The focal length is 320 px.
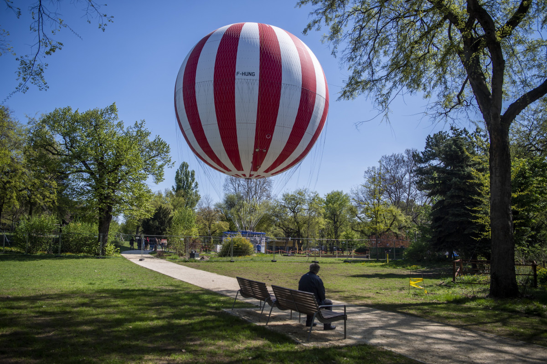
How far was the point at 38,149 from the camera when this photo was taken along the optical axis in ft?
87.1

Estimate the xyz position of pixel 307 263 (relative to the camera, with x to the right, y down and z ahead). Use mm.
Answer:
(2651, 6437, 25203)

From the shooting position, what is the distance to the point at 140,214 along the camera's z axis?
87.2 feet

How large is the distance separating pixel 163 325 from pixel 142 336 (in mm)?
730

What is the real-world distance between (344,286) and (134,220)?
2158 cm

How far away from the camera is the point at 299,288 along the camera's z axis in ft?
21.2

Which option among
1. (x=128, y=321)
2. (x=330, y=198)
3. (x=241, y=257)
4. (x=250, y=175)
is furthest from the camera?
(x=330, y=198)

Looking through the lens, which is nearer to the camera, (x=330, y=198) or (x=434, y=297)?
(x=434, y=297)

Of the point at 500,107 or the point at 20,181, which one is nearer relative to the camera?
the point at 500,107

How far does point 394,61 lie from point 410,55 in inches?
33.6

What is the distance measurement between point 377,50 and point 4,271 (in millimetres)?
17691

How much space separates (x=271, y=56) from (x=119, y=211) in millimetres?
19400

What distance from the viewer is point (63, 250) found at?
80.6ft

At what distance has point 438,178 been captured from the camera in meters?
23.8

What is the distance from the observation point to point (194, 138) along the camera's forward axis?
14180 millimetres

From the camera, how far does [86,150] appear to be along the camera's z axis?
24188 mm

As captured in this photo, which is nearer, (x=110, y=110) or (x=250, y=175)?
(x=250, y=175)

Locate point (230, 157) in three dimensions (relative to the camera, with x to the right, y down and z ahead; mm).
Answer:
(-1897, -1094, 14031)

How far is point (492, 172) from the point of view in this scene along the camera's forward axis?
10062mm

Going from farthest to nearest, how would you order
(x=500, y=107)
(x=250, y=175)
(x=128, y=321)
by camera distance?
(x=250, y=175) → (x=500, y=107) → (x=128, y=321)

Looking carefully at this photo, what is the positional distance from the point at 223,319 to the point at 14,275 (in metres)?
10.1

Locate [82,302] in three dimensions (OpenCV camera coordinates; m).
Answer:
(-4.60, 2.91, 7.69)

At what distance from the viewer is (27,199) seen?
96.4 feet
